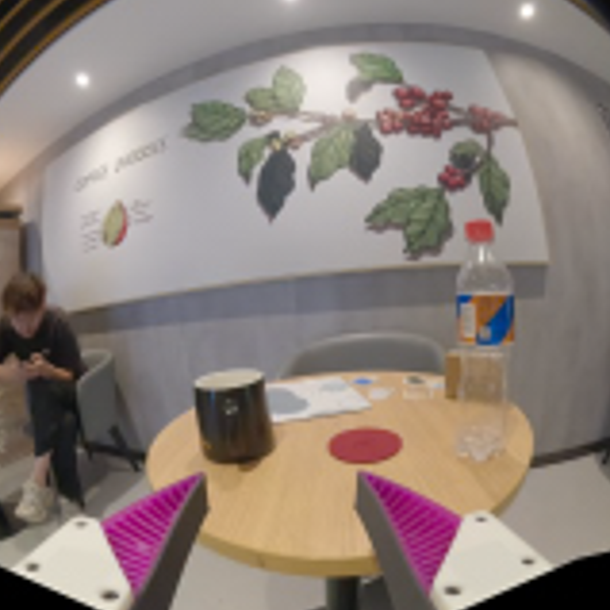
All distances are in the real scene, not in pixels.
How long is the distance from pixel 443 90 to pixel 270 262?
120.5cm

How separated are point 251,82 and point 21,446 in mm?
2922

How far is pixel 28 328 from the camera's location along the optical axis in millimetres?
1136

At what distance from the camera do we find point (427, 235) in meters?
1.336

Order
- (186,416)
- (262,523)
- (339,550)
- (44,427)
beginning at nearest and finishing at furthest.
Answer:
(339,550) → (262,523) → (186,416) → (44,427)

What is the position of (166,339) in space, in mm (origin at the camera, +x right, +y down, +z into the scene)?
(-756, 175, 1731)

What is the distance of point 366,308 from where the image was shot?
1.467 m

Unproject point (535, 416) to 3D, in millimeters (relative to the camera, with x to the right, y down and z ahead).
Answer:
(1184, 505, 1329)

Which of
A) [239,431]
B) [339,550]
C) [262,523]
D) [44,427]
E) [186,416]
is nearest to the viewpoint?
[339,550]

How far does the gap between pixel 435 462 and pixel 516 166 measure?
57.80 inches

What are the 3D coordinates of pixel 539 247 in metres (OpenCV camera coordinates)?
(1.058, -0.301, 1.224)

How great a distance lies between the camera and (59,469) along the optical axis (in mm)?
1217

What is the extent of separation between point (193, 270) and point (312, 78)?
1131 mm

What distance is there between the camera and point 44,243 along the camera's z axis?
72.59 inches

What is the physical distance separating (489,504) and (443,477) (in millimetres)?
67

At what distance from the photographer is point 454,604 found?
49mm

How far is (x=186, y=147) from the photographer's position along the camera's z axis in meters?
1.521

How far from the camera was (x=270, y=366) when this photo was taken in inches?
63.12

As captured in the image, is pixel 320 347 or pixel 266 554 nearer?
pixel 266 554

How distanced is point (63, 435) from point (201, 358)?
847 millimetres

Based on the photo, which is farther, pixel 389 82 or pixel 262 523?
pixel 389 82

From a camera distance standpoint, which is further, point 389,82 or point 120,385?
point 120,385

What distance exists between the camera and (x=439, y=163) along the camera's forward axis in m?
1.286
